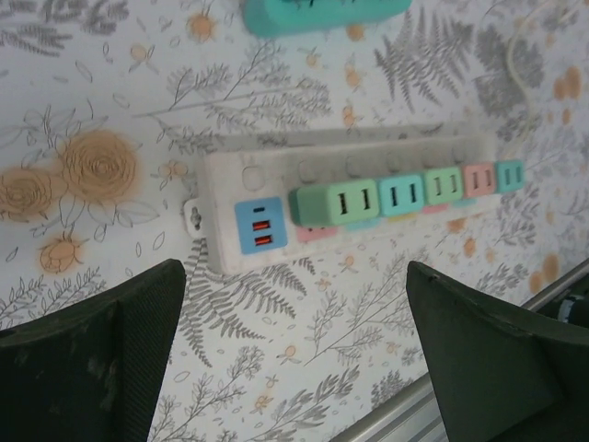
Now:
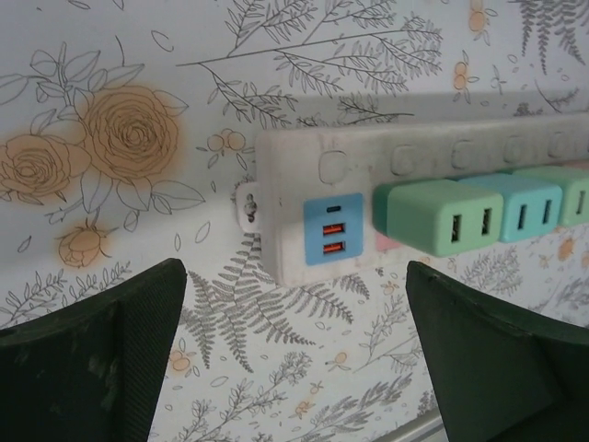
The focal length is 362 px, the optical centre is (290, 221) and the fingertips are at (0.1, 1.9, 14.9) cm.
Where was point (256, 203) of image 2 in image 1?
[200, 215]
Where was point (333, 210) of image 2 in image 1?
[259, 210]
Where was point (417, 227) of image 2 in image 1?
[317, 209]
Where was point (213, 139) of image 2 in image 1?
[163, 168]
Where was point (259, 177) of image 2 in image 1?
[200, 193]
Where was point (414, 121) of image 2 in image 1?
[313, 145]
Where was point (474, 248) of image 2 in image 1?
[361, 219]
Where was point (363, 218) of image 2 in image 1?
[284, 216]
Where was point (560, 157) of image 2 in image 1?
[433, 166]
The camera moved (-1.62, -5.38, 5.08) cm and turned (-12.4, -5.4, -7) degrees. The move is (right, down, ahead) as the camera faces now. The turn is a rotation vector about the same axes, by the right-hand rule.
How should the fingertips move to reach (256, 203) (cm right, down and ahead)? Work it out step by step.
In image 1: (200, 215)
Lens distortion: small
Without the rotation = (200, 215) rotated by (12.4, 5.4, 7) degrees = (240, 127)
Disparity in y = 127 - 203 = -76 px
Pixels from centre = 127 - 221 = -94 px
Depth = (focal length * move down - pixels from centre * move ahead) / disparity = (362 * (-5.38) - (-94) * 5.08) / (-76) = (-1947.56 - (-477.52)) / (-76) = -1470.04 / (-76) = 19.3 cm
Right of the camera = (x - centre x) * depth / focal length = (256 - 290) * 19.3 / 362 = -1.8 cm
Down from the camera = (y - centre y) * depth / focal length = (203 - 221) * 19.3 / 362 = -1.0 cm
From the fingertips = (right, down, depth) - fingertips = (-1.8, -1.0, 19.3) - (0.1, 1.9, 14.9) = (-1.9, -2.9, 4.4) cm
Would the fingertips close on that exact spot? no
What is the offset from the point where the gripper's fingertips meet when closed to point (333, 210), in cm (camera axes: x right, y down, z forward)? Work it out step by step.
In image 1: (259, 210)
Lens distortion: small
Without the rotation = (259, 210) rotated by (12.4, 5.4, 7) degrees = (299, 128)
Disparity in y = 128 - 210 = -82 px
Pixels from centre = 128 - 221 = -93 px
Depth = (focal length * move down - pixels from centre * move ahead) / disparity = (362 * (-5.38) - (-93) * 5.08) / (-82) = (-1947.56 - (-472.44)) / (-82) = -1475.12 / (-82) = 18.0 cm
Right of the camera = (x - centre x) * depth / focal length = (333 - 290) * 18.0 / 362 = 2.1 cm
Down from the camera = (y - centre y) * depth / focal length = (210 - 221) * 18.0 / 362 = -0.5 cm
From the fingertips = (right, down, depth) - fingertips = (2.1, -0.5, 18.0) - (0.1, 1.9, 14.9) = (2.0, -2.4, 3.1) cm
Would the fingertips close on that exact spot? no
